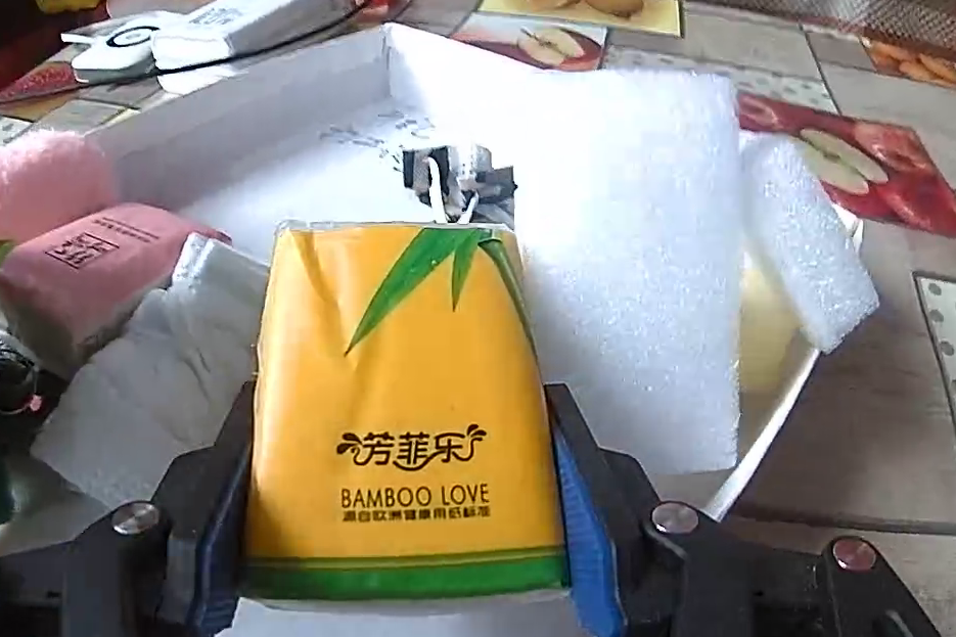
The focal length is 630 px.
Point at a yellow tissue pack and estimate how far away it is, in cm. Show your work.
Location: (403, 402)
Opposite edges: (254, 416), (545, 407)
Size in the image = √((545 - 254)² + (416 - 407)²) = 291 px
True size ≈ 4.8 cm
Distance from the camera = focal length × true size / size in the image = 630 × 4.8 / 291 = 10.4 cm
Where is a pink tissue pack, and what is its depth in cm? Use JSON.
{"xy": [86, 269], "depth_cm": 16.2}
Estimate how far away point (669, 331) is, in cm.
13.2
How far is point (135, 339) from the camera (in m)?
0.147
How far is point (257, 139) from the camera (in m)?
0.290
